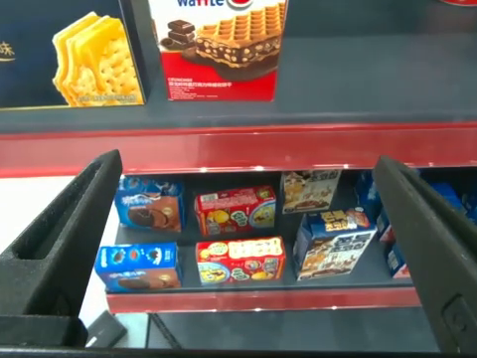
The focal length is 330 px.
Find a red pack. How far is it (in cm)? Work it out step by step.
Position in the image: (234, 210)
Edge pixels: (196, 215), (275, 206)
Apparent span = √((275 − 196)² + (215 − 206)²) = 80 px
Real span ≈ 13.6 cm
Distance = focal length × real span ÷ apparent span = 330 × 13.6 ÷ 80 = 56.1 cm
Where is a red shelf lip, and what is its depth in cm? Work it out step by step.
Position in the image: (344, 145)
Edge pixels: (246, 126), (247, 170)
Apparent span = √((247 − 246)² + (170 − 126)²) = 44 px
Real span ≈ 3.7 cm
Distance = focal length × real span ÷ apparent span = 330 × 3.7 ÷ 44 = 27.8 cm
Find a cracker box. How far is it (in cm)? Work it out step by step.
Position in the image: (236, 260)
Edge pixels: (198, 263), (284, 257)
Apparent span = √((284 − 198)² + (263 − 257)²) = 86 px
Real span ≈ 13.1 cm
Distance = focal length × real span ÷ apparent span = 330 × 13.1 ÷ 86 = 50.3 cm
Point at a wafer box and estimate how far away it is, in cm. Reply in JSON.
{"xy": [28, 54], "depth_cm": 23.5}
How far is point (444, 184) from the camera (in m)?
0.517
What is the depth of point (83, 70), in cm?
24.5
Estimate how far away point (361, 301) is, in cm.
54.1
